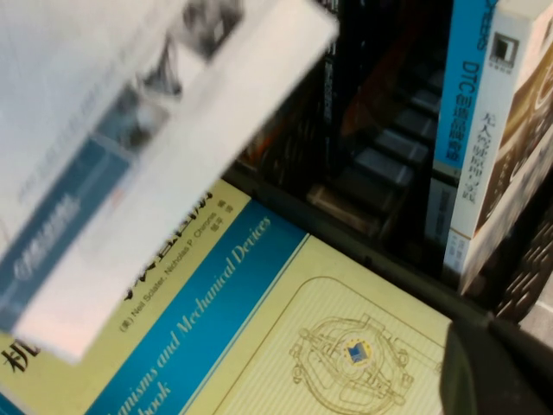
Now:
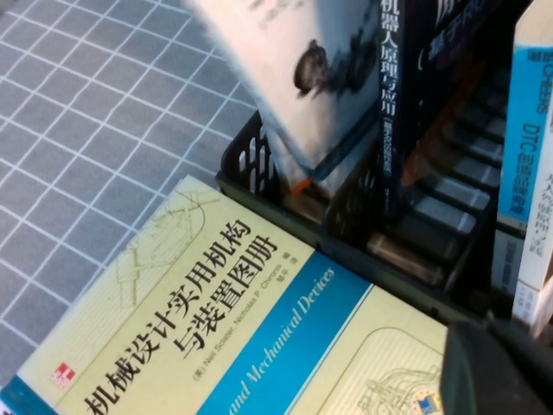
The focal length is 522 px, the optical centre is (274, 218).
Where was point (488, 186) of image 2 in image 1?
[427, 139]
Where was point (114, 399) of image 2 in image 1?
[34, 352]
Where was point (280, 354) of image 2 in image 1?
[212, 305]
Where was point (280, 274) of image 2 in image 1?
[214, 223]
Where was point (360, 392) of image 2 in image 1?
[292, 340]
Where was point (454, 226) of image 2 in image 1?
[393, 178]
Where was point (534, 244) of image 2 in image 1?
[467, 190]
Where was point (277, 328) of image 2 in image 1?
[210, 278]
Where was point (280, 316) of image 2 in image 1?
[213, 266]
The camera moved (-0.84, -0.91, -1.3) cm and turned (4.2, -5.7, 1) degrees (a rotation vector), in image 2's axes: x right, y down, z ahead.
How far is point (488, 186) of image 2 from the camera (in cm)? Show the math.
In image 1: (427, 139)
Lens distortion: small
Without the rotation = (427, 139) rotated by (-4.2, 5.7, -1) degrees = (483, 173)
Disparity in y = 173 - 186 = -13 px
Pixels from centre = 173 - 218 = -45 px
Depth = (focal length * move down - pixels from centre * move ahead) / disparity = (522 * (-0.91) - (-45) * (-1.3)) / (-13) = (-475.02 - 58.5) / (-13) = -533.52 / (-13) = 41.0 cm
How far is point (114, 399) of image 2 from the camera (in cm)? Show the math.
In image 1: (34, 352)
Lens distortion: small
Without the rotation = (34, 352) rotated by (-4.2, 5.7, -1) degrees = (93, 391)
Disparity in x = 93 - 114 = -21 px
Pixels from centre = 93 - 274 = -181 px
Depth = (focal length * move right - pixels from centre * move ahead) / disparity = (522 * (-0.84) - (-181) * (-1.3)) / (-21) = (-438.48 - 235.3) / (-21) = -673.78 / (-21) = 32.1 cm
